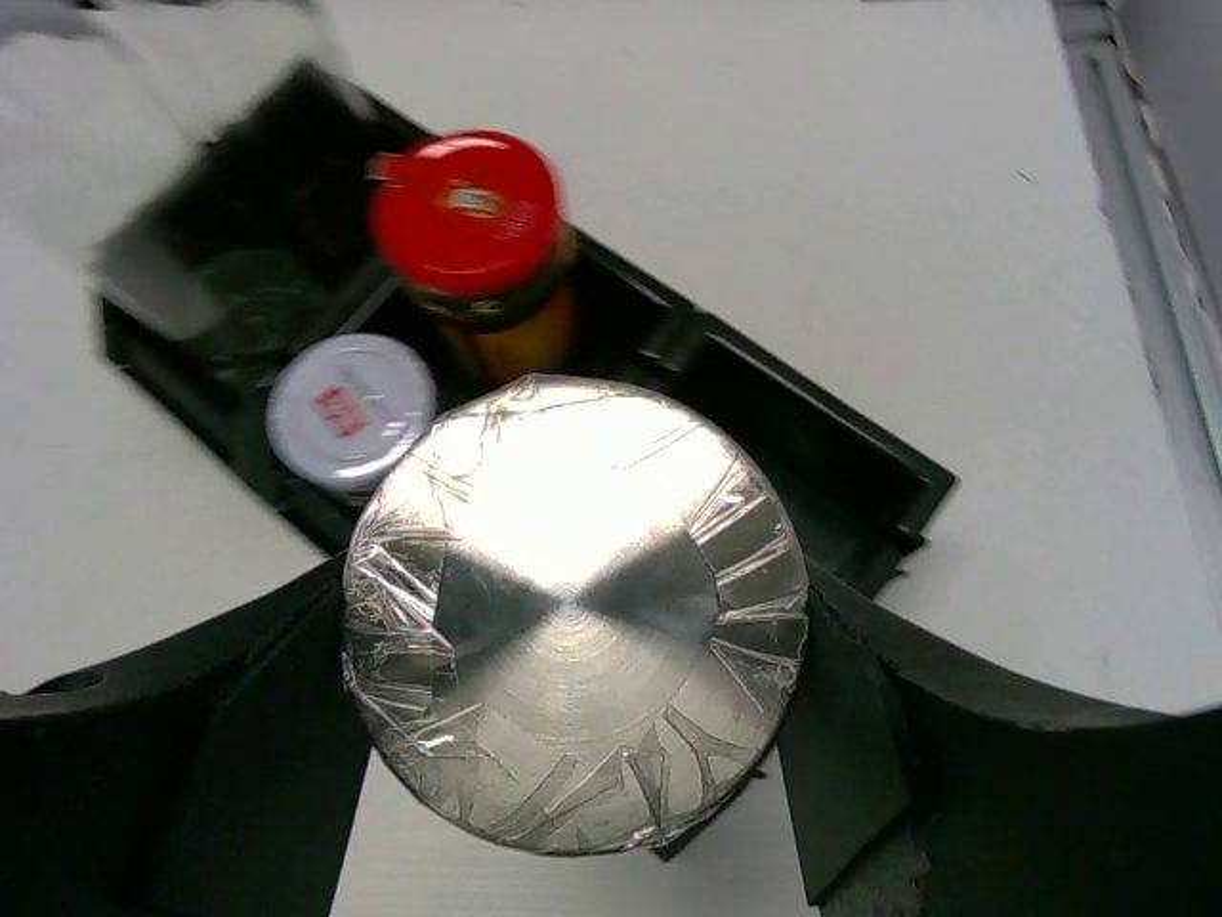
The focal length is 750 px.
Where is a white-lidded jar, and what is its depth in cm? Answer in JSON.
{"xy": [354, 402], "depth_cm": 28.1}
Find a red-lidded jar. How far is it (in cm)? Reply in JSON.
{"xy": [468, 224], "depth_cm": 25.5}
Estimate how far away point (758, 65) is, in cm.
44.3
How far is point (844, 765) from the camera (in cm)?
9.6
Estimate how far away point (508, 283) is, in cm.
25.4
